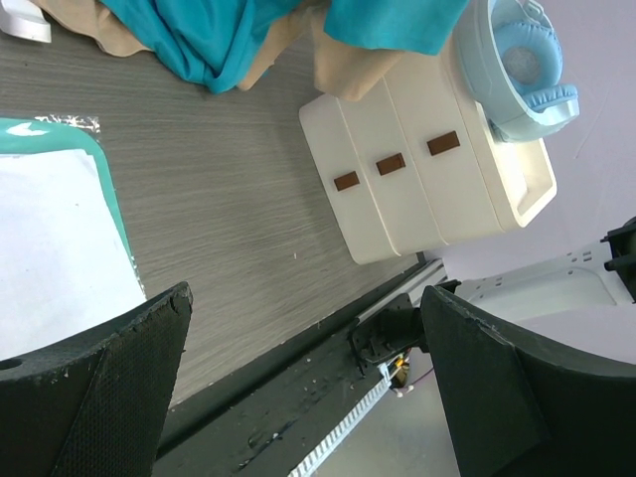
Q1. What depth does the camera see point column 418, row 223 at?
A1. The depth is 21.6 in.

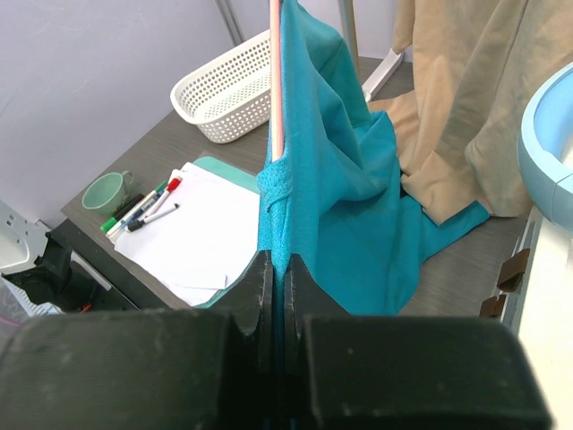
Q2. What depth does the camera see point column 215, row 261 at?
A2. The depth is 22.9 in.

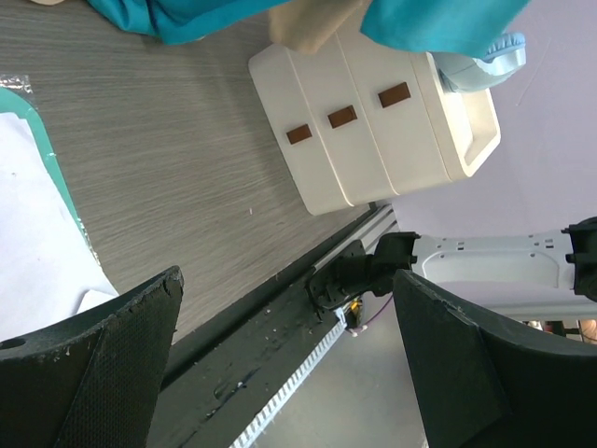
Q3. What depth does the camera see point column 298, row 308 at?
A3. The depth is 21.5 in.

